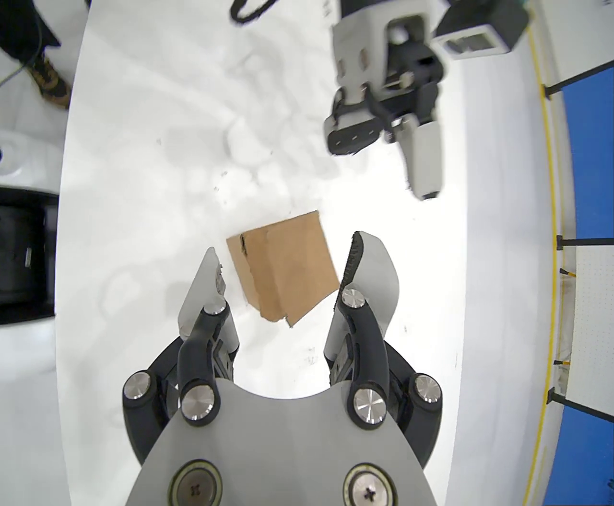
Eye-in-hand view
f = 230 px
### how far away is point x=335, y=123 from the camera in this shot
0.220 metres.

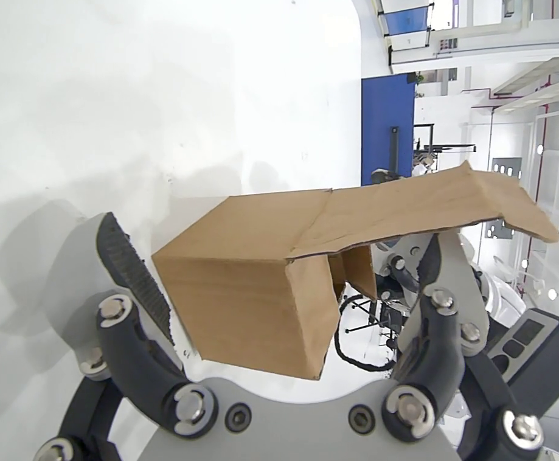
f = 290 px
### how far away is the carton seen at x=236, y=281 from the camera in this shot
0.143 metres.

